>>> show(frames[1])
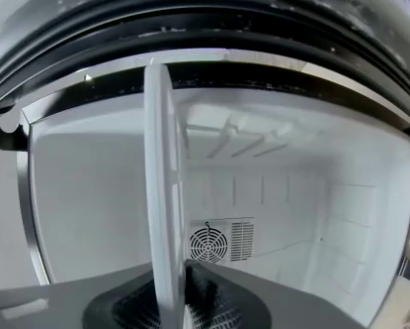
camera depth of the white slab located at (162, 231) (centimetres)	5.8
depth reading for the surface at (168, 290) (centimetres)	5.4
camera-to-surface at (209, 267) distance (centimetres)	7.9
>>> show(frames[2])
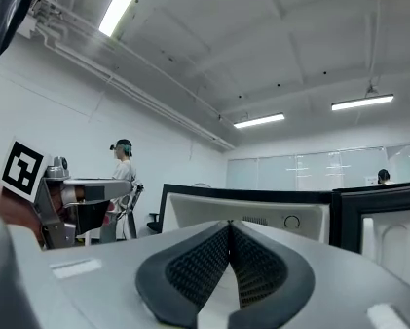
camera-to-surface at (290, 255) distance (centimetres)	6.0
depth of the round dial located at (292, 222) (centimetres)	22.3
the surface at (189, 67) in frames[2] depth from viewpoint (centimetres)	309.4
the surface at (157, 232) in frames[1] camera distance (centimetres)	5.8
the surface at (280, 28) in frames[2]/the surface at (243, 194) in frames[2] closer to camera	surface at (243, 194) in frames[2]
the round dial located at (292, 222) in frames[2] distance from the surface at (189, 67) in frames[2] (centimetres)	377.7
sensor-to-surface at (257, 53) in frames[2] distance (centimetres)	238.4
